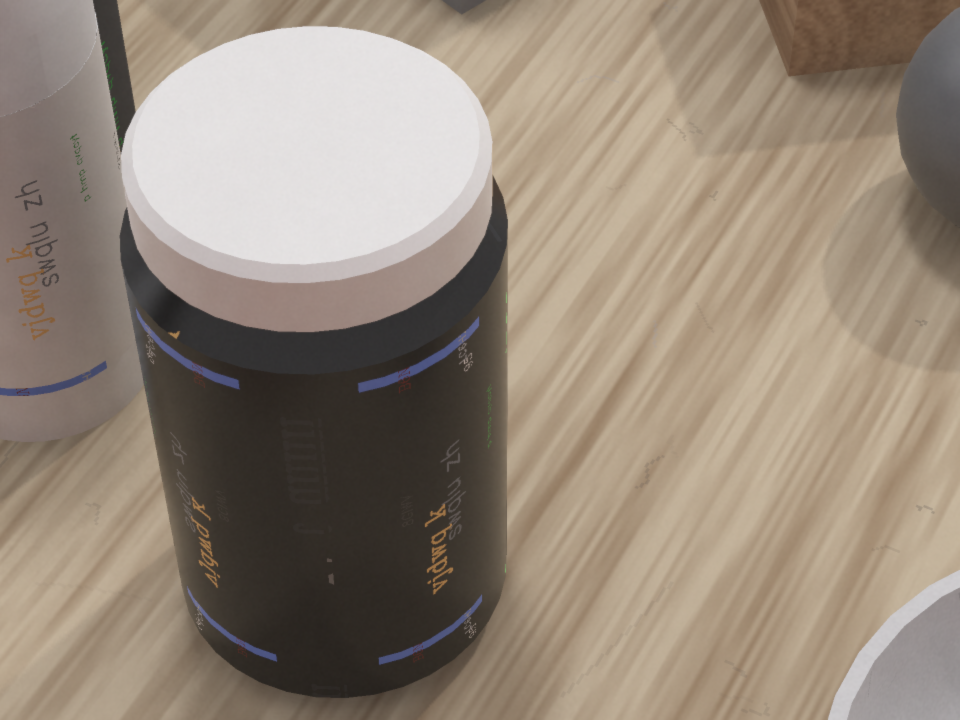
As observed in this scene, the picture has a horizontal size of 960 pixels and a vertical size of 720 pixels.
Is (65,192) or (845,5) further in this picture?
(845,5)

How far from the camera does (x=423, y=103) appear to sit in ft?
1.157

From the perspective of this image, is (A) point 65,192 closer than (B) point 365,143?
No

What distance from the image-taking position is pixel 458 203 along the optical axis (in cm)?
33.8

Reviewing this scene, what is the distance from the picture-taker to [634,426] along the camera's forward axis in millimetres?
462

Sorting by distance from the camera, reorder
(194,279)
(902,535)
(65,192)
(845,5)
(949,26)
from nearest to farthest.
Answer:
(194,279)
(65,192)
(902,535)
(949,26)
(845,5)

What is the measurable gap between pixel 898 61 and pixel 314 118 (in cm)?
22.9

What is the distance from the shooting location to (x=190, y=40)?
1.789 ft

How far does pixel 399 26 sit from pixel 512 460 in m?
0.142

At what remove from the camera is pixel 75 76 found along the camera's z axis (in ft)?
1.316

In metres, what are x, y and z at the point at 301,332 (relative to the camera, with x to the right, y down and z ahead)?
(-0.028, -0.004, 0.341)

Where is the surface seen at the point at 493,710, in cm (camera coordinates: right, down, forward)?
(0.3, 6.7, 41.6)

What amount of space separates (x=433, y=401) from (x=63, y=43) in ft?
0.327

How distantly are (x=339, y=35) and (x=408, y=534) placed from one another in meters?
0.086

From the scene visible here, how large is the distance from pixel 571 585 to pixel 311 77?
12.8cm

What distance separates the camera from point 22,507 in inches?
17.67

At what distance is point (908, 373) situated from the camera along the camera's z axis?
471mm

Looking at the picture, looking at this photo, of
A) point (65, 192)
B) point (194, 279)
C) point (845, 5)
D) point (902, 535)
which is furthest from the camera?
point (845, 5)

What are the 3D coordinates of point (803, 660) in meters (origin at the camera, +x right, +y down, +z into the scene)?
(0.063, 0.058, 0.423)

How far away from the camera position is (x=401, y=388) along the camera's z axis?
35.0 cm

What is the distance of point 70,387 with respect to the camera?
0.451 m

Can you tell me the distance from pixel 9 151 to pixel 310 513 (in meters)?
0.092
